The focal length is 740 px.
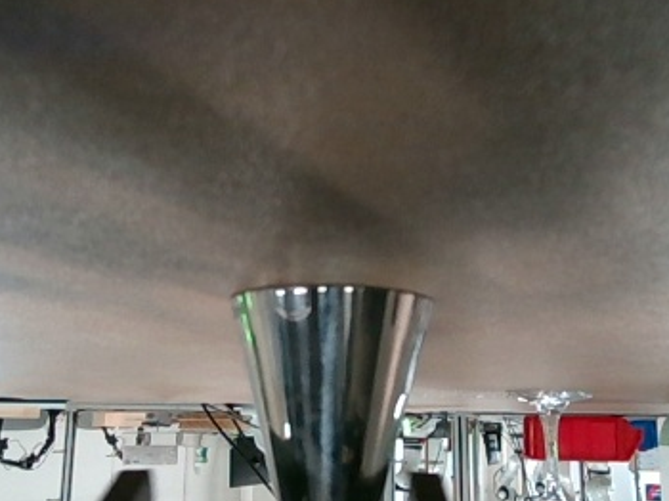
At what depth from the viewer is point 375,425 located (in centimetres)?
13.9

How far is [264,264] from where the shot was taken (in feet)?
0.391

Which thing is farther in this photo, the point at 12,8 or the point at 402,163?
the point at 402,163

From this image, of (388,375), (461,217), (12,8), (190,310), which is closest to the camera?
(12,8)

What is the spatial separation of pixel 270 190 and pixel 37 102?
2.8 centimetres

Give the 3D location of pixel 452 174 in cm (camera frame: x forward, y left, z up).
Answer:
(7.6, -1.2, 0.8)

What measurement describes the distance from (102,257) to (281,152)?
0.055m

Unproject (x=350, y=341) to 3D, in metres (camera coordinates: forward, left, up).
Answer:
(0.136, -0.003, -0.017)

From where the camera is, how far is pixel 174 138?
0.066m

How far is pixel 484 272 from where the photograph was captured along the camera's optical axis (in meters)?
0.126

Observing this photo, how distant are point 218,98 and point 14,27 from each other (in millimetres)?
16

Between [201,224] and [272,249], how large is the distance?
0.053 feet

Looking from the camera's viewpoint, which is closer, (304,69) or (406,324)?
(304,69)

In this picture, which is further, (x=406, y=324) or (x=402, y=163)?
(x=406, y=324)

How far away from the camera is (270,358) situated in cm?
14.0

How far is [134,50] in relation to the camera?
0.051 m

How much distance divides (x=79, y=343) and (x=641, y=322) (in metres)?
0.181

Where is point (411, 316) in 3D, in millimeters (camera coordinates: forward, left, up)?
(142, -15, -13)

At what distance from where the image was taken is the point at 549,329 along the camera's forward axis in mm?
199

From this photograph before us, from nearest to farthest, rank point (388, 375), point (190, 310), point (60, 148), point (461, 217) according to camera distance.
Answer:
point (60, 148)
point (461, 217)
point (388, 375)
point (190, 310)

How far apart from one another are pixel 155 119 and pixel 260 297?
0.262 feet

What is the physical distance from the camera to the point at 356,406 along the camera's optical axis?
0.137 meters

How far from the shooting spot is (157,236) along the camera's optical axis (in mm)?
100
